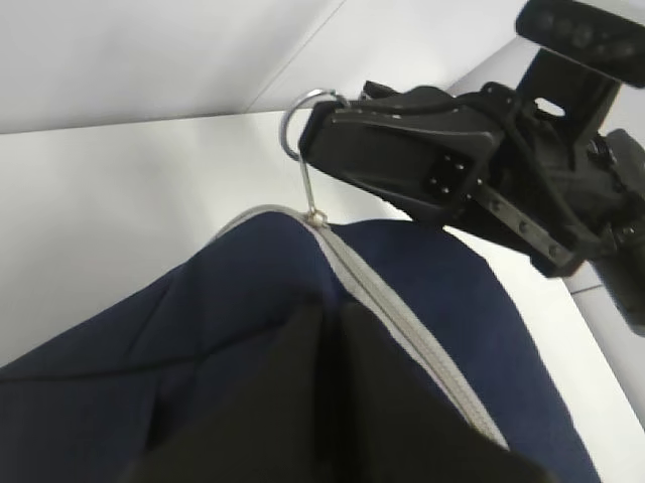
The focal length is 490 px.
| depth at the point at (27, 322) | 30 centimetres |
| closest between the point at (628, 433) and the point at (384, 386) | the point at (384, 386) |
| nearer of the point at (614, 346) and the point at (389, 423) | the point at (389, 423) |
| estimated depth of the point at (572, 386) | 59 centimetres |
